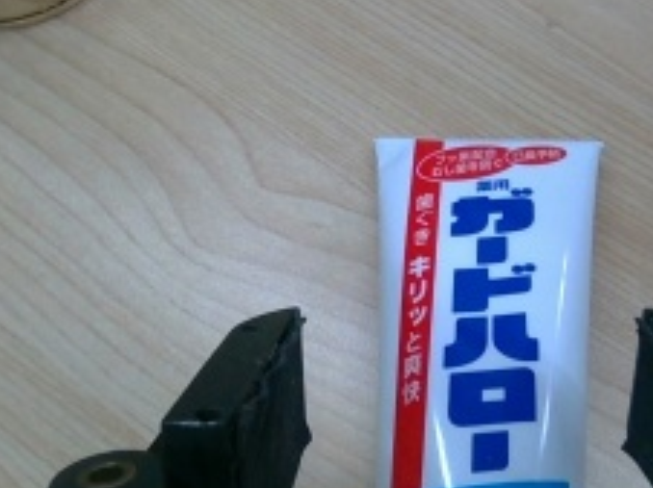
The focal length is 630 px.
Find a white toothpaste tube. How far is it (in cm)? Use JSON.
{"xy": [489, 402], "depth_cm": 12.5}
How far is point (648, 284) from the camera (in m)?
0.166
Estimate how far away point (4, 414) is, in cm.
15.9
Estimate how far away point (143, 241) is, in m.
0.174
